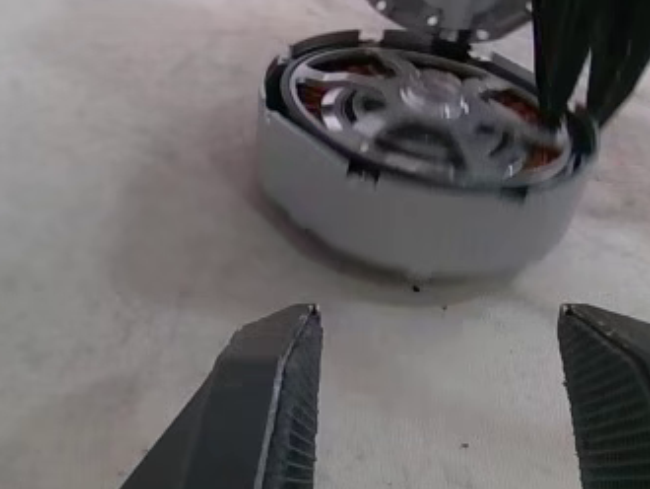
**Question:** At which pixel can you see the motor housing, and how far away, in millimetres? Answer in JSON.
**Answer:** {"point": [416, 184], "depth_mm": 175}

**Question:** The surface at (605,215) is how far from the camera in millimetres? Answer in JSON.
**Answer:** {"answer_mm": 239}

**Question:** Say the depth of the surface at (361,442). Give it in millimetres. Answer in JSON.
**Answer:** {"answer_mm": 159}

